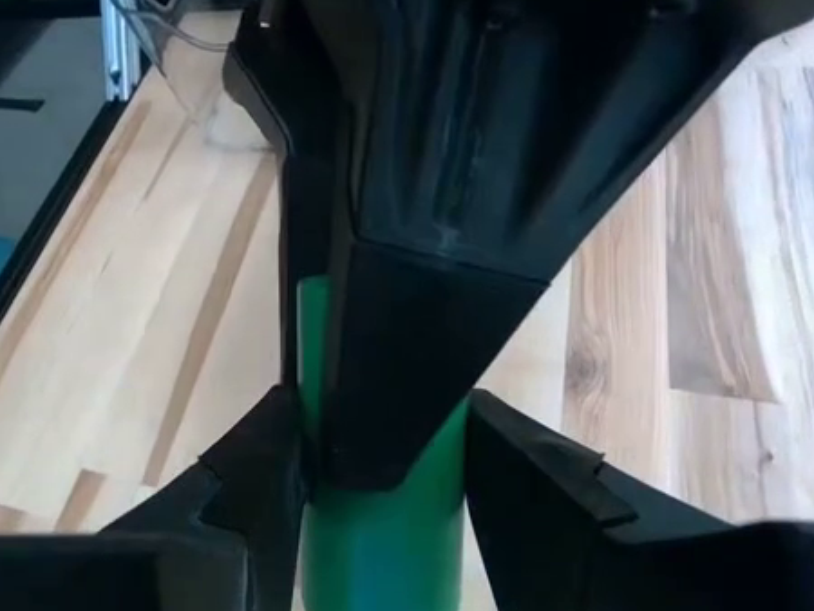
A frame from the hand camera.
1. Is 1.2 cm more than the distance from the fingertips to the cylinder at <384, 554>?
Nope
